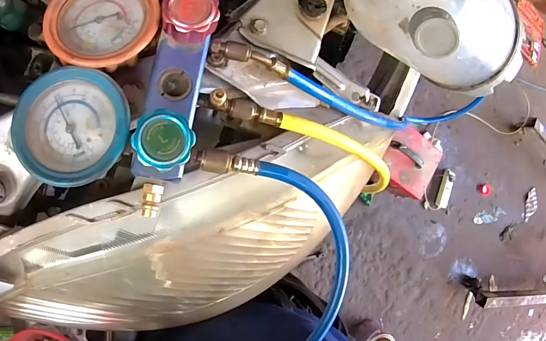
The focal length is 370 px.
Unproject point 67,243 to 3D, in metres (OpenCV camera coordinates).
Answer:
(-0.150, 0.051, 0.235)

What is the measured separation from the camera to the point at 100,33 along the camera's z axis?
0.226 m

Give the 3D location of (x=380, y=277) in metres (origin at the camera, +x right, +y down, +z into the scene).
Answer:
(0.511, 0.473, 1.607)

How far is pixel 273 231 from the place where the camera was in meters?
0.304

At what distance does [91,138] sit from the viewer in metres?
0.221

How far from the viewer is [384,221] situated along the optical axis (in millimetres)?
1586

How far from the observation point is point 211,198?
0.281m

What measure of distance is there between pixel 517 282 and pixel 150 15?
2293 millimetres

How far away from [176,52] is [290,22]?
11.9 cm

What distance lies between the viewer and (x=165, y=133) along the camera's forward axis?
199 millimetres

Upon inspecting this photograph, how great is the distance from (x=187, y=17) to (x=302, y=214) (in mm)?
189

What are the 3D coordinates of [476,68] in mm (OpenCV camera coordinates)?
(203, -106, 313)

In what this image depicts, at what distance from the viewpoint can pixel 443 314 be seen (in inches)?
67.63

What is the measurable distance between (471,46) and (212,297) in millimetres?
348

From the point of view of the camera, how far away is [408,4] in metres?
0.260

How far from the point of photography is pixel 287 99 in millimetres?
324
